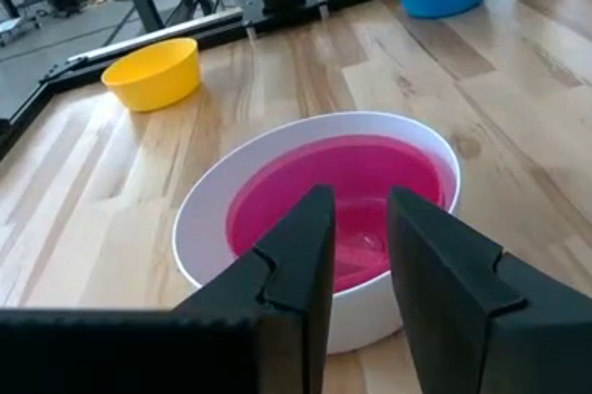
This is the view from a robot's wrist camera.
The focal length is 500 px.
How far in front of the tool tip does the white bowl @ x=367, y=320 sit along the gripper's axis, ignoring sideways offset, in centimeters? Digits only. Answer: 9
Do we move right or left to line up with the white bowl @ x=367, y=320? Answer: right
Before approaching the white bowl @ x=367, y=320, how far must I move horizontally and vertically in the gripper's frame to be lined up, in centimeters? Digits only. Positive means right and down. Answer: 1, 10
